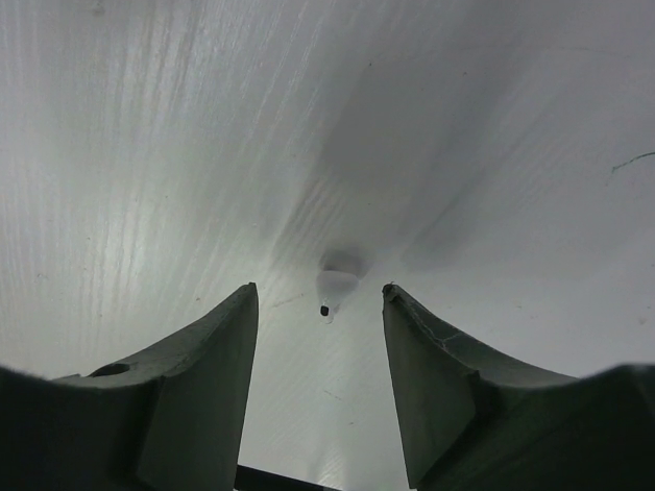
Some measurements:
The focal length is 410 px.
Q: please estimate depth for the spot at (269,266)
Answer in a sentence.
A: The picture puts the spot at (269,266) at a depth of 16.4 cm.
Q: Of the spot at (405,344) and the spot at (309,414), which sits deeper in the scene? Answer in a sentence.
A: As for the spot at (405,344) and the spot at (309,414), the farther away is the spot at (309,414).
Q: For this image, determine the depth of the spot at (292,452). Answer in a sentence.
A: In camera coordinates, the spot at (292,452) has a depth of 28.3 cm.
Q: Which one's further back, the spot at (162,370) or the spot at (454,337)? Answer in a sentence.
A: Comparing the spot at (454,337) and the spot at (162,370), the more distant object is the spot at (454,337).
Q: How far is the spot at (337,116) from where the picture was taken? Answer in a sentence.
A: The spot at (337,116) has a depth from the camera of 12.1 cm.
